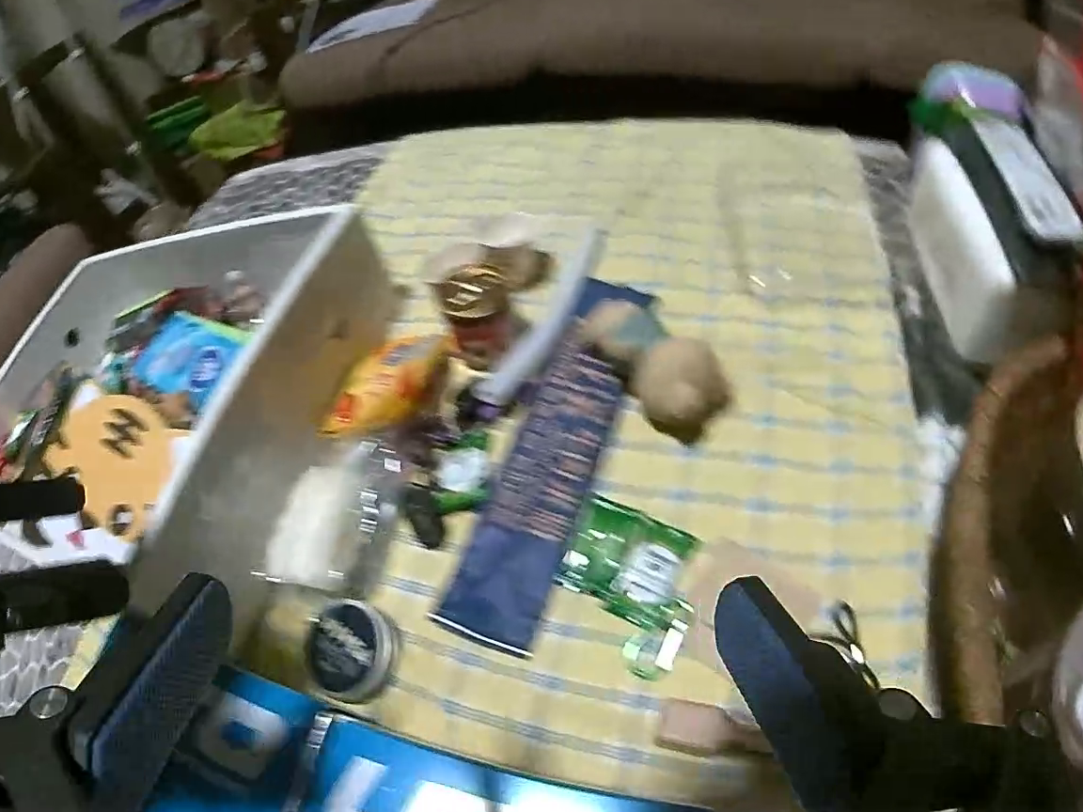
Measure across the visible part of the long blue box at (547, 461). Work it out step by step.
Real size ≈ 5.2 cm
Opposite edges: (513, 446), (592, 481)
Size in pixels = √((592 − 513)² + (481 − 446)²) = 86 px
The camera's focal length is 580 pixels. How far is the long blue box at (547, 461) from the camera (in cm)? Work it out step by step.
Distance from the camera = focal length × real size / size in pixels = 580 × 5.2 / 86 = 35.1 cm
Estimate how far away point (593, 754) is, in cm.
24.1
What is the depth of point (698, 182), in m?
0.473
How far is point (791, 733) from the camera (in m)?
0.072
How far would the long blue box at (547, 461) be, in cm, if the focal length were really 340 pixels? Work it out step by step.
Distance from the camera = focal length × real size / size in pixels = 340 × 5.2 / 86 = 20.6 cm
